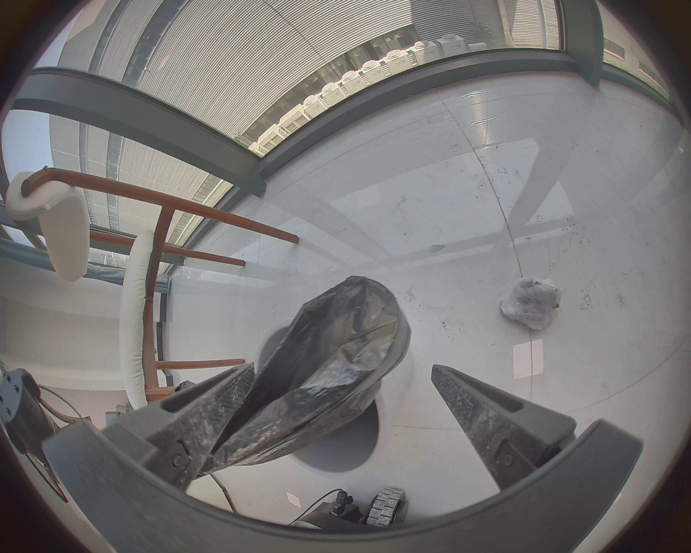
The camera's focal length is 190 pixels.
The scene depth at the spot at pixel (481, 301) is 12 in.
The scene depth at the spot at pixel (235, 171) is 25 in.
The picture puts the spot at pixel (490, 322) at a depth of 12 in.
